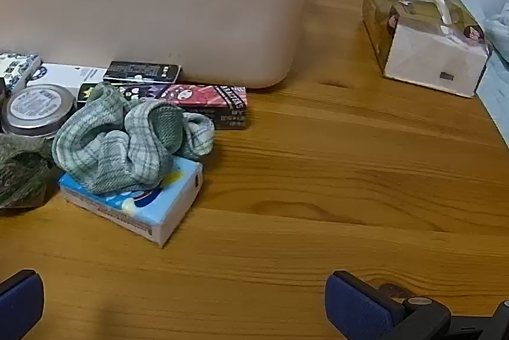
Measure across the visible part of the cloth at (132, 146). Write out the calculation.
Real size ≈ 4.8 cm
Edges: (118, 191), (147, 99)
Size in the image = √((147 - 118)² + (191 - 99)²) = 96 px
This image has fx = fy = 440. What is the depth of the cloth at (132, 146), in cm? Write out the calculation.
Depth = focal length · real size / size in the image = 440 · 4.8 / 96 = 22.0 cm
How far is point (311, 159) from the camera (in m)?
0.28
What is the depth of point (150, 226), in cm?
21.9
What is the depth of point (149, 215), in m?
0.22
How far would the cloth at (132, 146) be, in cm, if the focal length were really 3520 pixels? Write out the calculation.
Depth = focal length · real size / size in the image = 3520 · 4.8 / 96 = 176.0 cm
